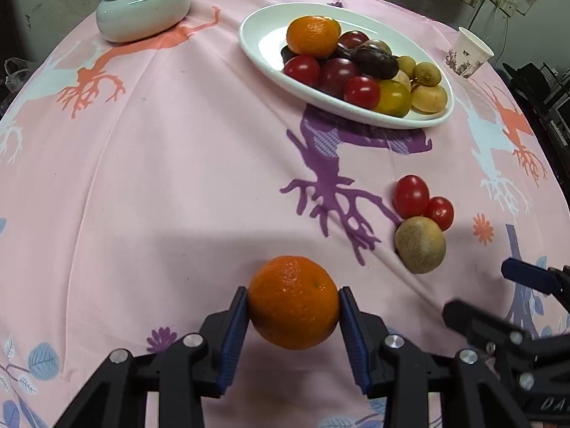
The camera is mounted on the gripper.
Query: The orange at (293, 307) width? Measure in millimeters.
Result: 40
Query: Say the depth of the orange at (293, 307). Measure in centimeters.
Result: 10.0
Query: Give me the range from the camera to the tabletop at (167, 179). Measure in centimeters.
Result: 16.4
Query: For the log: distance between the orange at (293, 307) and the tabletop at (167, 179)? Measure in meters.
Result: 0.128
